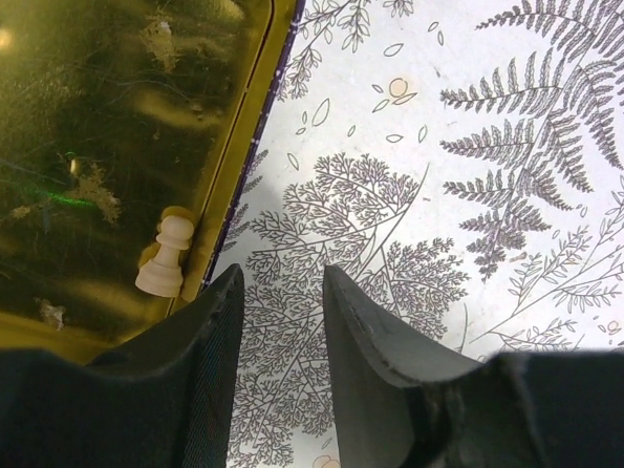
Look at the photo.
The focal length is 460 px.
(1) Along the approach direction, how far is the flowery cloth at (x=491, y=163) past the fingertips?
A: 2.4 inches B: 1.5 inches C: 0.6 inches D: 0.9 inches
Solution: A
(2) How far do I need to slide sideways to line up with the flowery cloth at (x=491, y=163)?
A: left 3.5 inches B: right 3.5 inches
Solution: B
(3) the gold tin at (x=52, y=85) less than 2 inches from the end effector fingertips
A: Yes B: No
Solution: B
